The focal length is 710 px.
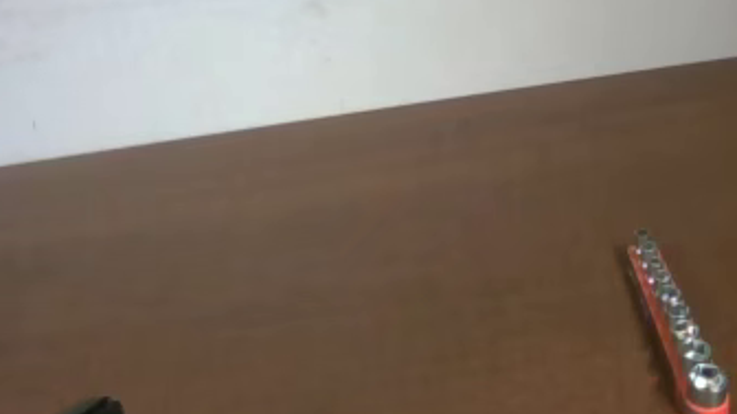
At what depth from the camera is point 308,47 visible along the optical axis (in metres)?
0.607

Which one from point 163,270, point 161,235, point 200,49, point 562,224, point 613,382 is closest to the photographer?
point 613,382

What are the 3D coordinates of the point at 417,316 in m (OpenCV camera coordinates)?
(0.028, 0.058, 0.384)

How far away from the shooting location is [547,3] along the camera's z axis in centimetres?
57.3

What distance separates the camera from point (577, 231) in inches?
16.47

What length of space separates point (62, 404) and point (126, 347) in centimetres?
4.3

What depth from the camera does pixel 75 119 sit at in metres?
0.655

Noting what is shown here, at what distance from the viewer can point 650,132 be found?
50.1 centimetres

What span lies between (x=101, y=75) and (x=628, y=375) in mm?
503

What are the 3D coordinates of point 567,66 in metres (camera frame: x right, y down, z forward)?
(0.174, -0.123, 0.601)

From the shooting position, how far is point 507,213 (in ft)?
1.472

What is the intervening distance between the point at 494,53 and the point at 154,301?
1.101ft

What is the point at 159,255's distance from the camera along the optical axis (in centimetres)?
49.6

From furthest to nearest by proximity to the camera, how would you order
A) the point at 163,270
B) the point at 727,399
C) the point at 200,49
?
the point at 200,49 → the point at 163,270 → the point at 727,399

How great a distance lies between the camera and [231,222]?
514 millimetres

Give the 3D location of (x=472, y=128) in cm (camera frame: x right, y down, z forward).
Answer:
(8.5, -6.4, 56.6)

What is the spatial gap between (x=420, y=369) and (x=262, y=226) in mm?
190

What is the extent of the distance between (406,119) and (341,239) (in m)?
0.174

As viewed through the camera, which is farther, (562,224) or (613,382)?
(562,224)

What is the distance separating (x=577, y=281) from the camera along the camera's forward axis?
1.242ft

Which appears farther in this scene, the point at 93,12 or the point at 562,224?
the point at 93,12

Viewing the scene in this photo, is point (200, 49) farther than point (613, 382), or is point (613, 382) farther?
point (200, 49)

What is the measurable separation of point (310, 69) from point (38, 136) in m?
0.250
